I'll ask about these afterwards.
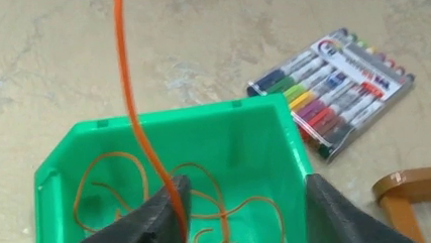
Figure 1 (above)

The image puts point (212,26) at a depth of 47 centimeters.
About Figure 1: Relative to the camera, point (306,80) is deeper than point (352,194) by 6 centimeters.
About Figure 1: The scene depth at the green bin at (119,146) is 30 centimeters.
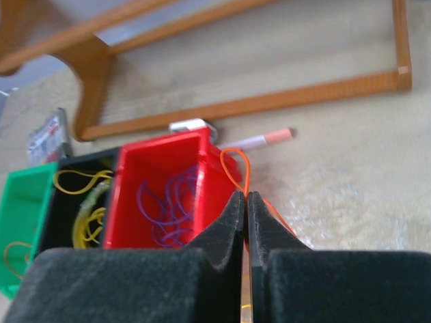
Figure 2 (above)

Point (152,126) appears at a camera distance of 43 centimeters.
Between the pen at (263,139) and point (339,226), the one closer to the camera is point (339,226).
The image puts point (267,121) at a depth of 35 centimeters.
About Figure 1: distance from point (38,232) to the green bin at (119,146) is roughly 8 centimeters
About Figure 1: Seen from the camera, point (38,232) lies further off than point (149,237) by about 20 centimeters.
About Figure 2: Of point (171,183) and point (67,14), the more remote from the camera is point (67,14).
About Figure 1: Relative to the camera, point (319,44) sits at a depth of 44 centimeters.
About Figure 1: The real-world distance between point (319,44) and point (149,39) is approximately 17 centimeters.
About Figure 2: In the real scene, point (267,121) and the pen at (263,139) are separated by 3 centimeters, point to point.
